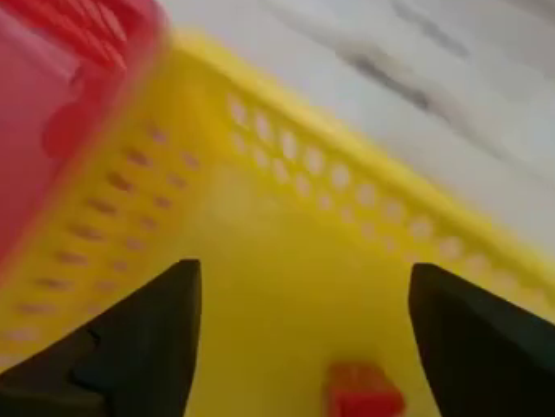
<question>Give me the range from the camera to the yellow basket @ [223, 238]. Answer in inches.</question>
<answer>About 6.3 inches</answer>
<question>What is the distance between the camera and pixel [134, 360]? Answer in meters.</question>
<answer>About 0.066 meters</answer>
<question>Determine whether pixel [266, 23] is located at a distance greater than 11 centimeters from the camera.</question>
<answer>Yes</answer>
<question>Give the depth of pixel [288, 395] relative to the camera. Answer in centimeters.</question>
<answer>About 15.7 centimeters</answer>
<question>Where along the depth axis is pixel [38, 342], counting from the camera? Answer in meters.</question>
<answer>About 0.127 meters</answer>
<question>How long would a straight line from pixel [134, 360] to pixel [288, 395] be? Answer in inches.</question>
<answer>About 3.9 inches</answer>
